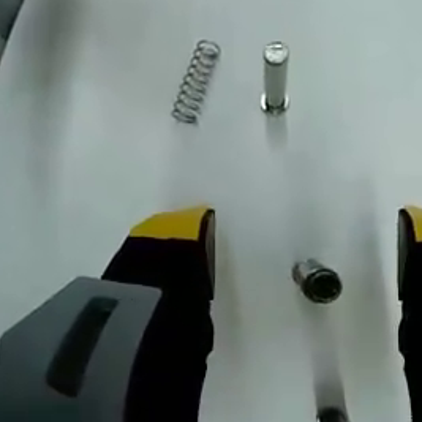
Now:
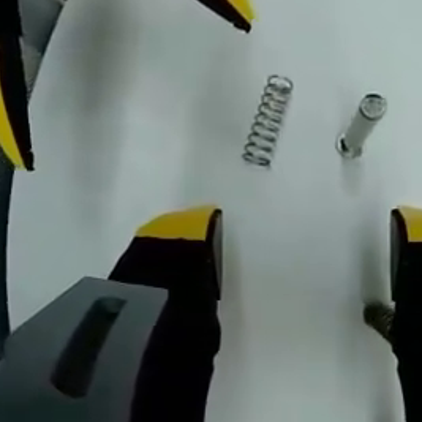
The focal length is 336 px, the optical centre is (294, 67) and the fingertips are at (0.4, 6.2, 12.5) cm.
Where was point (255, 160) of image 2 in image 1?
[182, 117]
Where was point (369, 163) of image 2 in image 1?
[292, 119]
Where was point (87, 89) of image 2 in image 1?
[42, 69]
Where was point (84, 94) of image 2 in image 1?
[39, 74]
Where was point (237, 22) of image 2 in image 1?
out of view
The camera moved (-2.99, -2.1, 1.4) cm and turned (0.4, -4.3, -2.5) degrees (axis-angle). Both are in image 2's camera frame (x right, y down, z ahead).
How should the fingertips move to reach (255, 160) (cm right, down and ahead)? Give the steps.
Same point in image 1: (182, 117)
Lens distortion: too large to triangulate
Depth ≈ 18.1 cm
Right of the camera = (x - centre x) × depth / focal length = (255 - 294) × 18.1 / 336 = -2.1 cm
Down from the camera = (y - centre y) × depth / focal length = (160 - 67) × 18.1 / 336 = 5.0 cm
Offset = (right, down, depth) - fingertips = (-2.1, 5.0, 18.1) - (0.4, 6.2, 12.5) = (-2.5, -1.2, 5.6) cm
Between the fingers? no
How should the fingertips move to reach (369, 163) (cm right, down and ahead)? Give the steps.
Same point in image 1: (292, 119)
Lens distortion: small
Corrected for the turn = (292, 119) rotated by (-0.4, 4.3, 2.5) degrees = (315, 122)
Shift in x = 315 - 369 = -54 px
Pixels from centre = 315 - 294 = 21 px
Depth = (focal length × move right - pixels from centre × move ahead) / shift = (336 × (-2.99) - 21 × 1.4) / (-54) = (-1004.64 - 29.4) / (-54) = -1034.04 / (-54) = 19.1 cm
Right of the camera ≈ 4.4 cm
Down from the camera ≈ 5.7 cm
Offset = (right, down, depth) - fingertips = (4.4, 5.7, 19.1) - (0.4, 6.2, 12.5) = (4.0, -0.5, 6.6) cm
Between the fingers? no
